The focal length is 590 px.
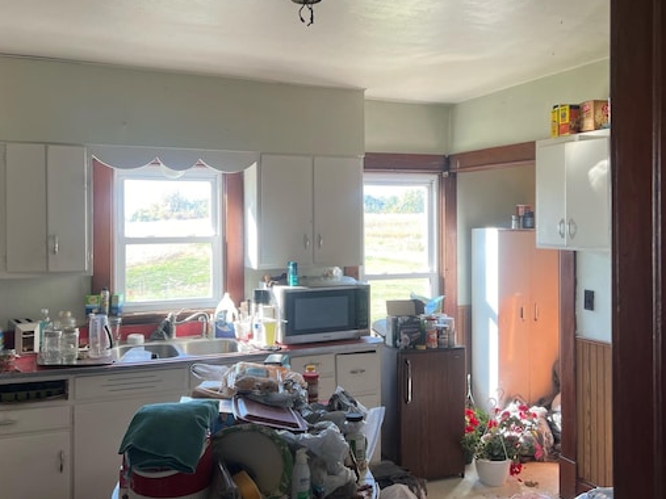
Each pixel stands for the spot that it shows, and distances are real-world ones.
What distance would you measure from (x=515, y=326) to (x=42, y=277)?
337cm

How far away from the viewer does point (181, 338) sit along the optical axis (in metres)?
3.97

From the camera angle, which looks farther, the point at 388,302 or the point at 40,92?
the point at 388,302

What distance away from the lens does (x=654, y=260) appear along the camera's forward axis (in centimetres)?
76

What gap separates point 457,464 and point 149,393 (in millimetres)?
2096

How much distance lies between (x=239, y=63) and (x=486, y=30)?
4.74 ft

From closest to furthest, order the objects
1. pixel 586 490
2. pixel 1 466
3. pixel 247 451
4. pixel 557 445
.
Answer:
1. pixel 247 451
2. pixel 1 466
3. pixel 586 490
4. pixel 557 445

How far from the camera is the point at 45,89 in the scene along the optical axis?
3397mm

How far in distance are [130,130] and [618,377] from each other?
3.35 metres

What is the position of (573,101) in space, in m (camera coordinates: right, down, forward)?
(1.50, -0.92, 3.68)

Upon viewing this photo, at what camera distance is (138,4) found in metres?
2.51

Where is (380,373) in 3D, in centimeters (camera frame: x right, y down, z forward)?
(31, 82, 398)

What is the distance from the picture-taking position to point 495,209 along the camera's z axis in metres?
5.08

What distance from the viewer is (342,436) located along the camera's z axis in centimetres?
193

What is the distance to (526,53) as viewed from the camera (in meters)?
3.31

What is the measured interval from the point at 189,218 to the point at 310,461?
8.60ft

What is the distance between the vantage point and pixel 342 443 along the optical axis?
1.86m

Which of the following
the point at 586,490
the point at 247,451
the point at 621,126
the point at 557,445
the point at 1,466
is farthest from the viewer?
the point at 557,445

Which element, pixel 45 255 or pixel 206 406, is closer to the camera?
pixel 206 406

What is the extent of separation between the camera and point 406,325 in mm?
4051

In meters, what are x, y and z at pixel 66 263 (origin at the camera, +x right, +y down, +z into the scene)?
(-1.56, 0.08, 3.45)

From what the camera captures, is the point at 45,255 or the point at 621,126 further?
the point at 45,255

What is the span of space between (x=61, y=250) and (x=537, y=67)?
10.1 ft
